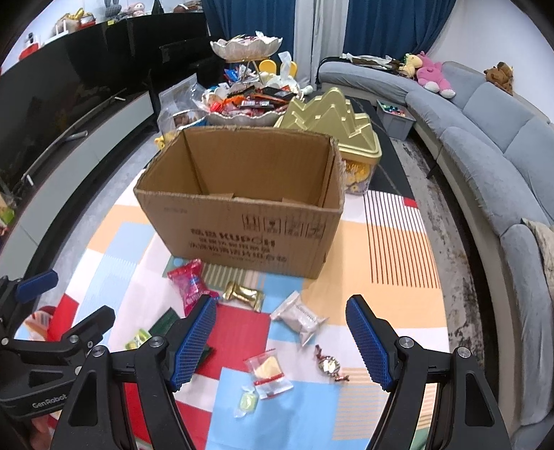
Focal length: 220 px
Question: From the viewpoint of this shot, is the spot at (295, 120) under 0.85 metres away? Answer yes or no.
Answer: yes

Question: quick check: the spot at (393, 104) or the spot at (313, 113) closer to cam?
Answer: The spot at (313, 113), I think.

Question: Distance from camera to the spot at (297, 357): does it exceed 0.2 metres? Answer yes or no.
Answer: yes

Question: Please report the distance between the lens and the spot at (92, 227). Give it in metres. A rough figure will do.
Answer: Estimated at 0.91 metres.

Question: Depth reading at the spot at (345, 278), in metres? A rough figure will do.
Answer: It's 0.32 metres away.

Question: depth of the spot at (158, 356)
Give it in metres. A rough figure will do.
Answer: 0.06 metres from the camera.

